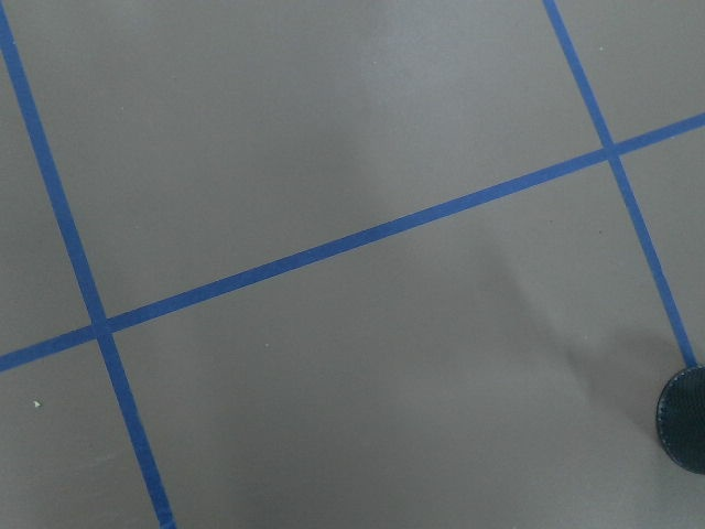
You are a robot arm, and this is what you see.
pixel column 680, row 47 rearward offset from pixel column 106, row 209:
72 mm
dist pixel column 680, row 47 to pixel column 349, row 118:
288 mm
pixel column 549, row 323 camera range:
387 mm
